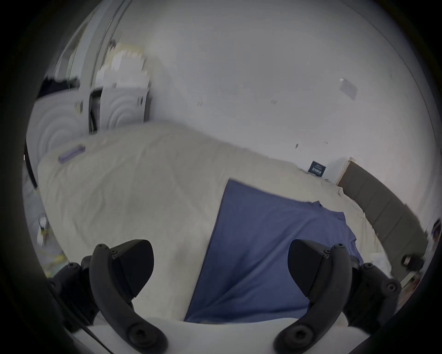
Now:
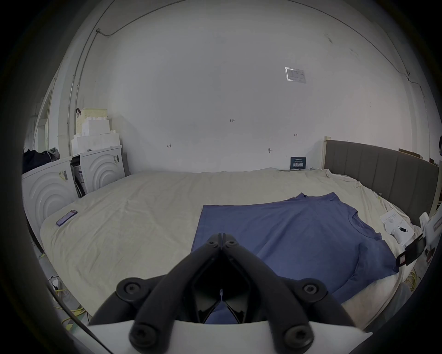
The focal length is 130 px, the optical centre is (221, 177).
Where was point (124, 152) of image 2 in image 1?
[150, 96]
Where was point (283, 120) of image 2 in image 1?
[320, 123]
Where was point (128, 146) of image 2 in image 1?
[155, 91]
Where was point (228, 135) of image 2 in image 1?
[263, 115]
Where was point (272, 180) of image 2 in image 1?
[292, 175]
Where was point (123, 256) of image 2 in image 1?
[135, 215]
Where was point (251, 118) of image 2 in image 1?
[292, 108]
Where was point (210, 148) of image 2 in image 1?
[242, 121]
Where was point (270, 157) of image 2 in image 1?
[295, 152]
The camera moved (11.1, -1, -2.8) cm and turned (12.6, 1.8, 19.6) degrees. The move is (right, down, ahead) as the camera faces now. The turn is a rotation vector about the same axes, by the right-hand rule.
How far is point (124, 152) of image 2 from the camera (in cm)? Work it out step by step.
Same point in image 1: (150, 96)
Lens distortion: too large to triangulate
Estimated depth ≈ 131.3 cm
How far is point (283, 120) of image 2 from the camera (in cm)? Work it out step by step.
Same point in image 1: (320, 123)
Lens distortion: too large to triangulate
Estimated depth ≈ 105.5 cm
